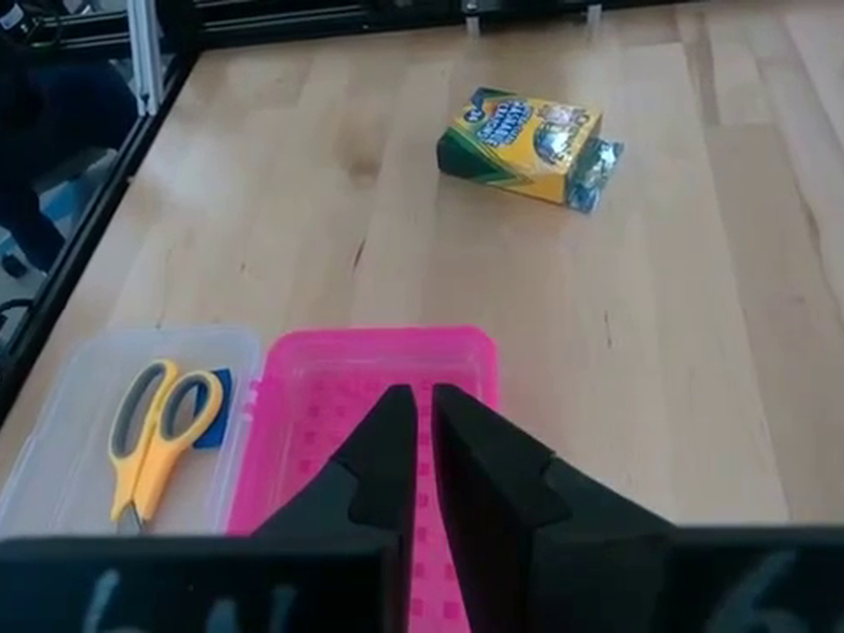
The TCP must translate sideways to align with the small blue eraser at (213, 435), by 0.109 m to the left.
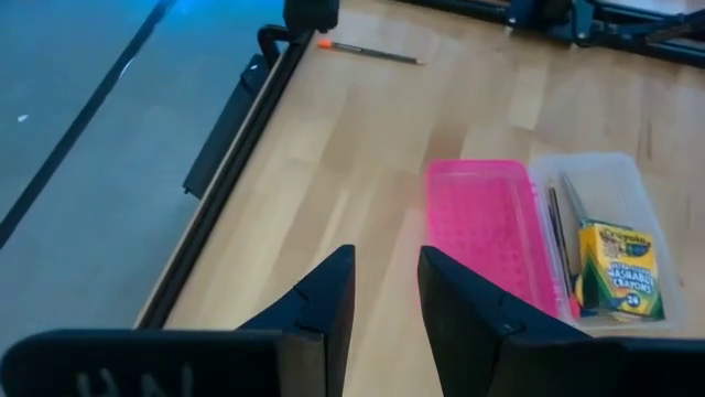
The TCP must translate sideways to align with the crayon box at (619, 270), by 0.285 m to the right.
